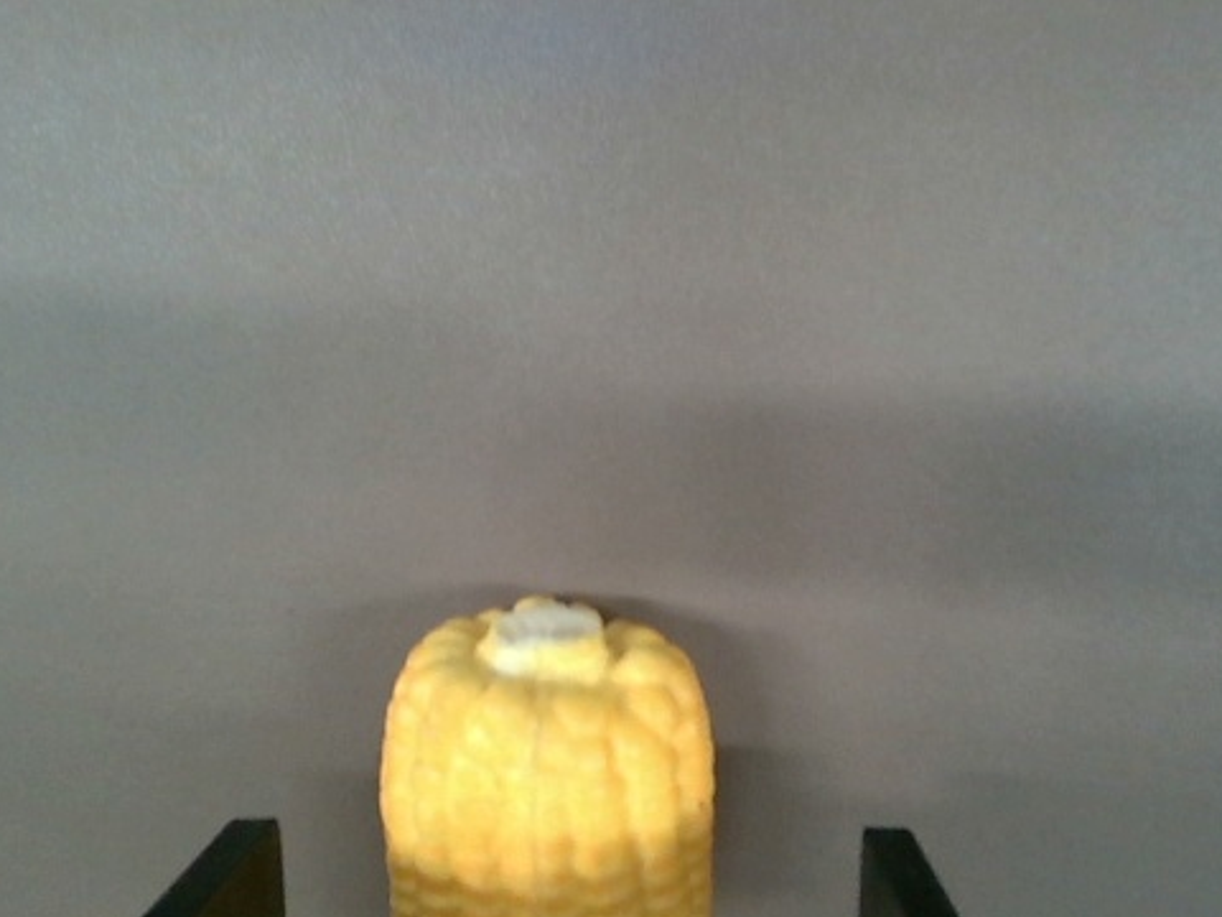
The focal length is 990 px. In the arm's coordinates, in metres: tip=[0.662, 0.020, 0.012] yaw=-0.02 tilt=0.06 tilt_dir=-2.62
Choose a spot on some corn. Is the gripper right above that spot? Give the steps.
Corn: pixel (546, 778)
Spot straight below the gripper: (580, 849)
Offset right in the picture ≈ -0.002 m
Offset up in the picture ≈ 0.026 m
Picture right, in the arm's axes = (cos(yaw), sin(yaw)) = (cos(-0.02), sin(-0.02)) = (1.000, -0.020)
Picture up, in the arm's axes = (-sin(yaw), cos(yaw)) = (0.020, 1.000)
Move = offset right × picture right + offset up × picture up = -0.002 × (1.000, -0.020) + 0.026 × (0.020, 1.000) = (-0.001, 0.026) m
Target = tip + move = (0.662, 0.020) + (-0.001, 0.026) = (0.661, 0.046) m
Distance to move = √((-0.001)² + 0.026²) = 0.026 m
Lined up (within 0.02 m)? 0.026 ≥ 0.02, so no
